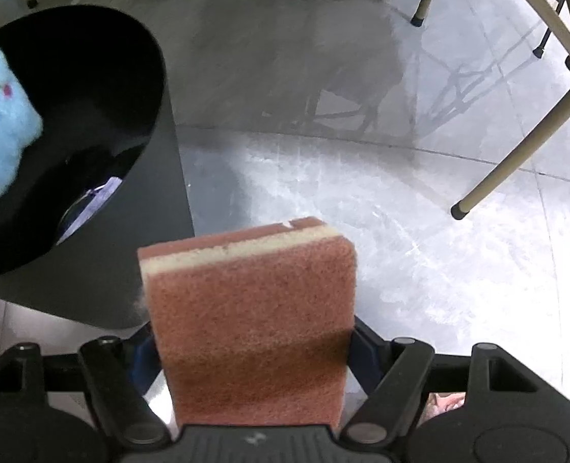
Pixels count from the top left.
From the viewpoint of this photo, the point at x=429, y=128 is 0.56 metres away.
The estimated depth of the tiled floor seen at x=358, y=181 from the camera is 0.51 metres.
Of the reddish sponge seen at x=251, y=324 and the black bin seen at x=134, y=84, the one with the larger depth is the black bin.
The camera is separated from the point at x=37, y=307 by 0.21 metres.
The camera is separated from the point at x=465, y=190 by 0.53 metres.
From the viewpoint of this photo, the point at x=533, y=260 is 0.51 metres away.
